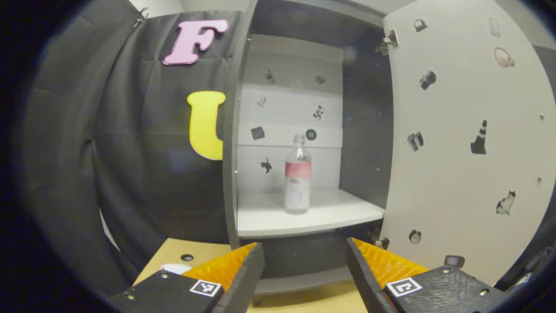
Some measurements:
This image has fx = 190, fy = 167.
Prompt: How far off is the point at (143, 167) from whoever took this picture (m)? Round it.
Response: It's roughly 0.71 meters from the lens.

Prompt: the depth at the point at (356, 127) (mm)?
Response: Maybe 578 millimeters.

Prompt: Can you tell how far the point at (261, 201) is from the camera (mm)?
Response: Depth: 559 millimeters.

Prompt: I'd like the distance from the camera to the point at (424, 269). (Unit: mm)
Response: Somewhere near 72 millimeters.

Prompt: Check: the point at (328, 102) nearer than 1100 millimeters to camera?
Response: Yes.

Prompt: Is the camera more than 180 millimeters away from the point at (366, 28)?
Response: Yes.

